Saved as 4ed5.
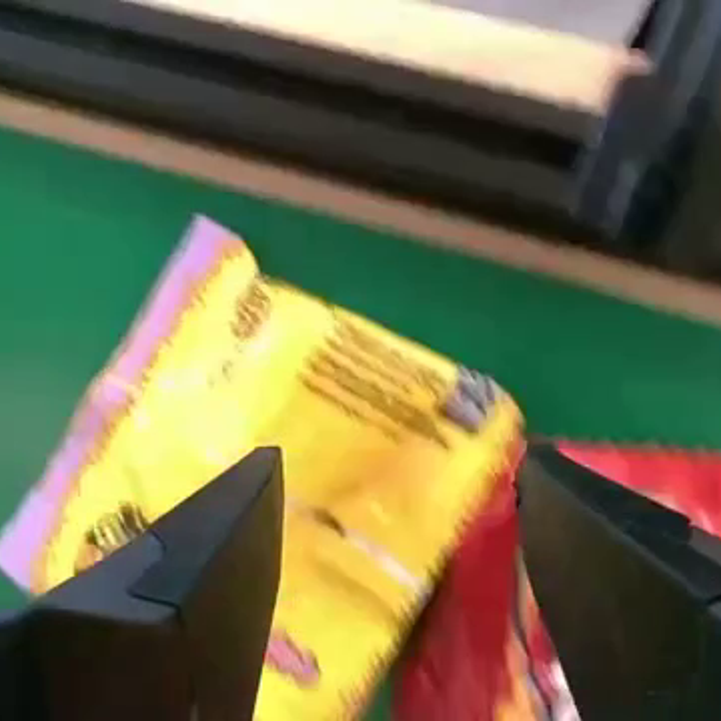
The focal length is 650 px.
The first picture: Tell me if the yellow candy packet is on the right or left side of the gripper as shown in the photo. left
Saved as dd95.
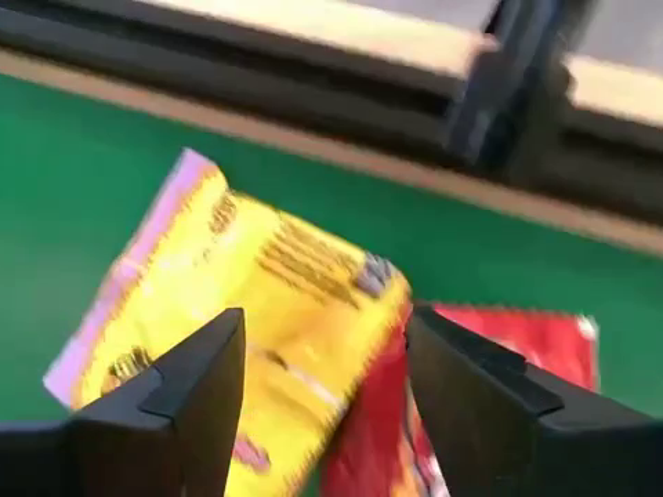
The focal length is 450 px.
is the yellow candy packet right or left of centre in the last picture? left
